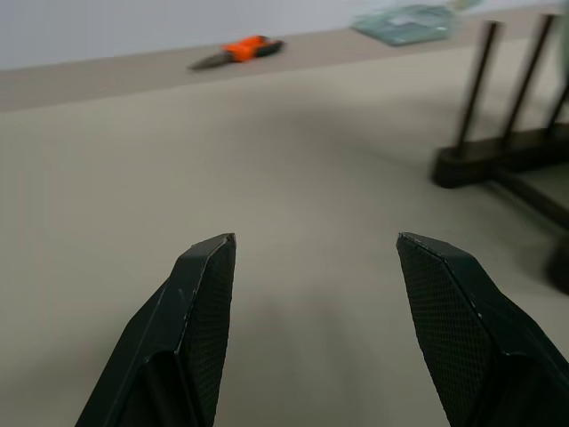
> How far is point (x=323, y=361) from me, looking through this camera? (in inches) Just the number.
4.8
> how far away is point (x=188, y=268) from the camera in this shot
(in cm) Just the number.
7.4
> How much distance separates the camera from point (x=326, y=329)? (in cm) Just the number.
13.3
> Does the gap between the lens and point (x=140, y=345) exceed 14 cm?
No
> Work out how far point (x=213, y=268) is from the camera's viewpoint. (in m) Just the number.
0.080
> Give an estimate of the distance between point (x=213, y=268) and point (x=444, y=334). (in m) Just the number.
0.052
